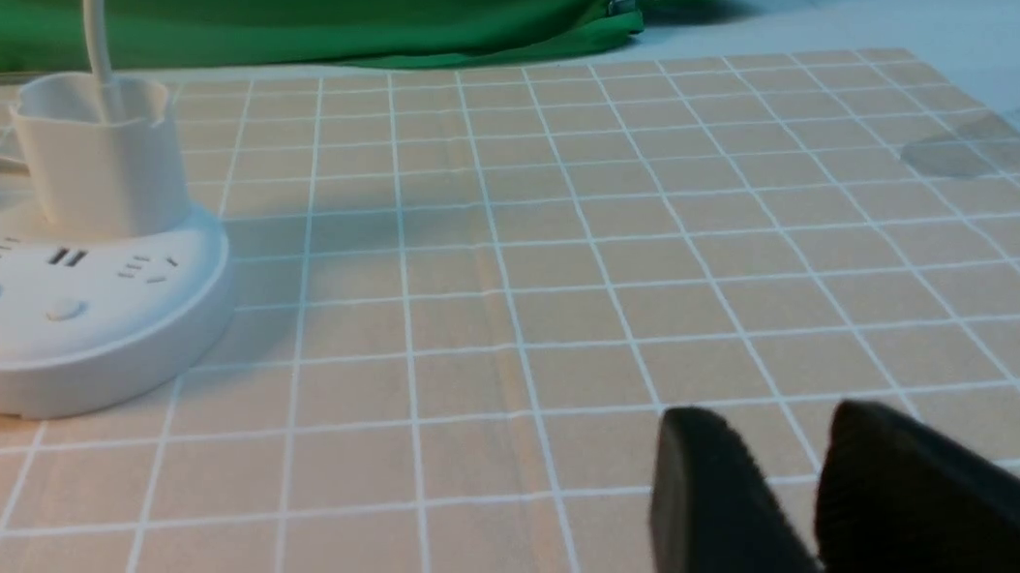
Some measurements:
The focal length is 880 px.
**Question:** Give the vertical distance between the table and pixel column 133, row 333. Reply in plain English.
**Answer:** It's 2.6 cm up.

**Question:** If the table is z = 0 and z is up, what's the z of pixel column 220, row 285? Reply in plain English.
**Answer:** Its height is 2.1 cm.

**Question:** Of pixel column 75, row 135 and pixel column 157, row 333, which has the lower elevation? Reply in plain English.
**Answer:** It's pixel column 157, row 333.

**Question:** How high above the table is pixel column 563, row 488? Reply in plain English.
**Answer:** It's 0.0 cm up.

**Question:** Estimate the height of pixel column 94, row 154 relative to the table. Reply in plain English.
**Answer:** Its height is 7.2 cm.

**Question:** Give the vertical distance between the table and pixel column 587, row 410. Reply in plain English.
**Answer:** Its height is 0.0 cm.

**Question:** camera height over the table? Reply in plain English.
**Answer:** It's 25.5 cm up.

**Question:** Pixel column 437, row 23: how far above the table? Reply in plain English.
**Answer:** It's 2.5 cm up.

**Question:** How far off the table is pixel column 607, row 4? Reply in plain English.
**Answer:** Its height is 3.0 cm.

